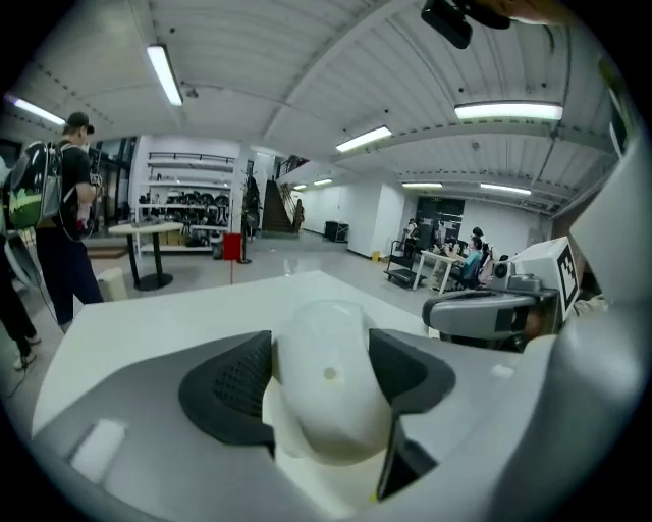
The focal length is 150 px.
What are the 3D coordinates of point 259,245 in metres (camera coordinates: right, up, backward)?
(-1.662, 0.328, -3.840)

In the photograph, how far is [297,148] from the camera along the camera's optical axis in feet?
11.504

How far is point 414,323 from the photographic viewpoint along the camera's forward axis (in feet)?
1.157

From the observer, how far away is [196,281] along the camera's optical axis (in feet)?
5.703

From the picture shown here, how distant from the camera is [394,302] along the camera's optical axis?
84.93 inches

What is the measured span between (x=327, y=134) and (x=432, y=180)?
3182mm

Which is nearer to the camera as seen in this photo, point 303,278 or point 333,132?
point 303,278

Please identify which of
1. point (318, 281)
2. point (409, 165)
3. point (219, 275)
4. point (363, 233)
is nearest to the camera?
point (318, 281)

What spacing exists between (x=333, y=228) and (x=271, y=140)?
3375 millimetres

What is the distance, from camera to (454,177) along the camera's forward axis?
10.153ft

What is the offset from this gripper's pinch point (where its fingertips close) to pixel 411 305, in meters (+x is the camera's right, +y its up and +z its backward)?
(1.334, -0.673, -1.984)

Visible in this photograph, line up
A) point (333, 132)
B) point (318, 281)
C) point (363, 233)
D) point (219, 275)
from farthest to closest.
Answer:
point (363, 233)
point (333, 132)
point (219, 275)
point (318, 281)

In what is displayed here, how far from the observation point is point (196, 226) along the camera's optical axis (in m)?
2.449

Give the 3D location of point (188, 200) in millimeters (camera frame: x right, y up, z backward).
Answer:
(-2543, 1093, -2271)

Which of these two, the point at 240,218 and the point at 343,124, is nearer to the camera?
the point at 343,124

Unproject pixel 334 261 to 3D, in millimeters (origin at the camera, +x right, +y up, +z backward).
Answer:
(301, -96, -3890)

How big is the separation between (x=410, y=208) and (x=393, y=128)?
350.8 cm

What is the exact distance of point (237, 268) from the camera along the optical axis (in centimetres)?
241.5

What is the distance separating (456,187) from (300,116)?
15.391 feet

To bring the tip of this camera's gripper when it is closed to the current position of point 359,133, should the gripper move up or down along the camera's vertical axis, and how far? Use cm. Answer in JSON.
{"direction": "up", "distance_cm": 263.4}

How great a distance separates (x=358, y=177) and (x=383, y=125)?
121.49 inches

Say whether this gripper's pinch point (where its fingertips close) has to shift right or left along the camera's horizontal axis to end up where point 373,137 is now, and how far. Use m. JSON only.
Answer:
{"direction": "right", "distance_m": 0.824}

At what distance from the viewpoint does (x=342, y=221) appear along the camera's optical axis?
5.499 metres

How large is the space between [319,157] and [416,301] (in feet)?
13.771

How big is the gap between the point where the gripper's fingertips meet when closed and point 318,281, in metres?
0.435

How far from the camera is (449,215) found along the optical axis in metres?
4.509

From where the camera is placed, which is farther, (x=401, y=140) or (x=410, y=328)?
(x=401, y=140)
